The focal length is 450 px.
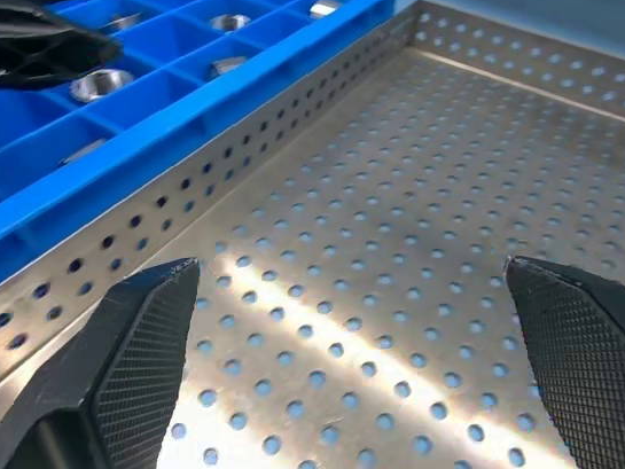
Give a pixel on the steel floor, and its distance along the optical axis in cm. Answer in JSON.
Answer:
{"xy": [400, 290], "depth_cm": 23.2}

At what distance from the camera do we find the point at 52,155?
0.229 m

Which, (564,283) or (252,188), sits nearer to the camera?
(564,283)

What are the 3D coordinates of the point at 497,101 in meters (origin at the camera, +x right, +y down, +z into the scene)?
(0.147, -0.107, 0.361)

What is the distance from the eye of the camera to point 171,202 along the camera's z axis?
223 millimetres

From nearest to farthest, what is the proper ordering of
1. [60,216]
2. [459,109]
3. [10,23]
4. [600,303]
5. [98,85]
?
[600,303] < [10,23] < [60,216] < [98,85] < [459,109]

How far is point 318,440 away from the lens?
0.589 ft

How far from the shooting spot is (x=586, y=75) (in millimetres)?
354

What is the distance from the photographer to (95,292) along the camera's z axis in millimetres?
206

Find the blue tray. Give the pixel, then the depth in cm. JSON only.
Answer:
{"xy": [284, 15], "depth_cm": 33.5}

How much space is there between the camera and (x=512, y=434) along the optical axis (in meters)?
0.189

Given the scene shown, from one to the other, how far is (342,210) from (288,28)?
166 mm

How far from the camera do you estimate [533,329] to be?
0.094 meters

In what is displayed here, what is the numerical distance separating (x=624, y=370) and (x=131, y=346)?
72mm

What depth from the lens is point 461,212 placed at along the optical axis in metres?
0.275

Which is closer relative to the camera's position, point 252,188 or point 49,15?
point 49,15

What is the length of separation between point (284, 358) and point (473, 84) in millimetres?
290

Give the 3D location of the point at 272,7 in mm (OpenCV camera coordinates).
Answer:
(-31, -173, 337)

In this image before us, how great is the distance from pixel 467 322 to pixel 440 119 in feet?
0.576
